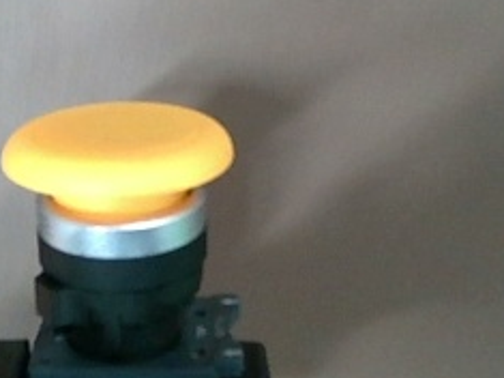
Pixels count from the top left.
the yellow button at pixel <110, 160> longest dimension: 37mm.
